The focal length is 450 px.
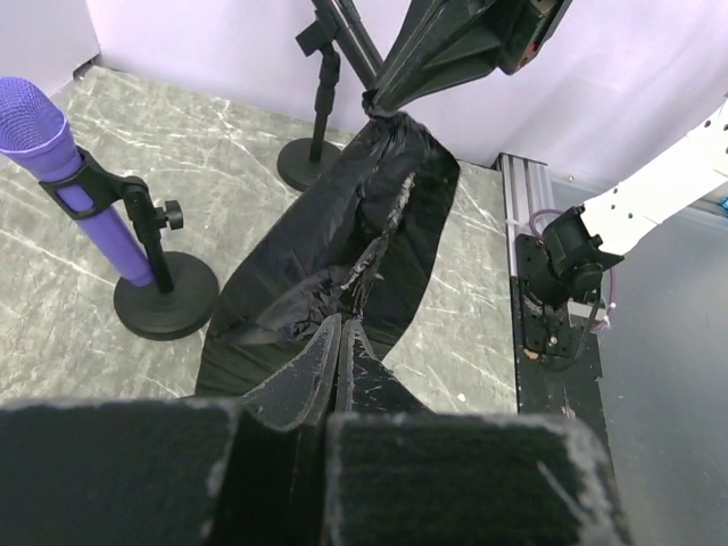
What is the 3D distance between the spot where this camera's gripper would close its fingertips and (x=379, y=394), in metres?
0.066

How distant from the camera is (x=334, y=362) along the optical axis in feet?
0.342

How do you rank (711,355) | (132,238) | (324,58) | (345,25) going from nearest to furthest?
(132,238), (345,25), (324,58), (711,355)

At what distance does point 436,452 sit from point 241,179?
2.180 feet

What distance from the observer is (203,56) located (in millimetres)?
723

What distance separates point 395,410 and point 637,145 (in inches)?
34.28

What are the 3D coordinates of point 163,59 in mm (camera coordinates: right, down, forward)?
(-333, -361, 736)

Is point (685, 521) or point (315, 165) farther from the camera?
point (315, 165)

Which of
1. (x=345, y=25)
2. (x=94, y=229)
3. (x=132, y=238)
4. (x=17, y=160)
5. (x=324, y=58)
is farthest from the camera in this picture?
(x=324, y=58)

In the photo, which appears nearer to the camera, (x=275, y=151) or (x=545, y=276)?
(x=545, y=276)

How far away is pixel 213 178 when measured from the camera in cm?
64.2

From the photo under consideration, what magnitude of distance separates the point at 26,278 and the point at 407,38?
0.510 metres

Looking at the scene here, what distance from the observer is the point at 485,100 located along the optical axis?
732 mm

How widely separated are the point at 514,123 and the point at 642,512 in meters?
0.594

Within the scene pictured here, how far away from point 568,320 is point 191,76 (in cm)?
71.8

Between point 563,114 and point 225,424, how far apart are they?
2.724 feet

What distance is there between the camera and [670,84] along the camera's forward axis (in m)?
0.675

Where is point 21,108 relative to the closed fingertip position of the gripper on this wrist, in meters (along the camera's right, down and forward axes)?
(-0.215, -0.126, 0.135)

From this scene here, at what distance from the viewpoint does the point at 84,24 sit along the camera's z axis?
2.267ft

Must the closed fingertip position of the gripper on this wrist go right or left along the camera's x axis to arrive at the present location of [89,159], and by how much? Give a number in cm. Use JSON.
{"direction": "left", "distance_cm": 20.5}

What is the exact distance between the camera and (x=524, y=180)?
0.786 m

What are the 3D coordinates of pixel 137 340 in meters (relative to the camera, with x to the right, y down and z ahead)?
(-0.251, 0.072, 0.493)

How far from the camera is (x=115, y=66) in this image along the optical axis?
0.758m

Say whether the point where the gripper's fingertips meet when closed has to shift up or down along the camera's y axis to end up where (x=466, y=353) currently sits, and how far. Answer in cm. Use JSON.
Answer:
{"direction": "down", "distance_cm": 8.2}

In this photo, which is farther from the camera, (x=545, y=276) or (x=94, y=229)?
(x=545, y=276)

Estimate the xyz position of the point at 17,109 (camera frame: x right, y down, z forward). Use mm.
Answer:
(-222, -107, 283)

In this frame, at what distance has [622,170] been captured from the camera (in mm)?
811
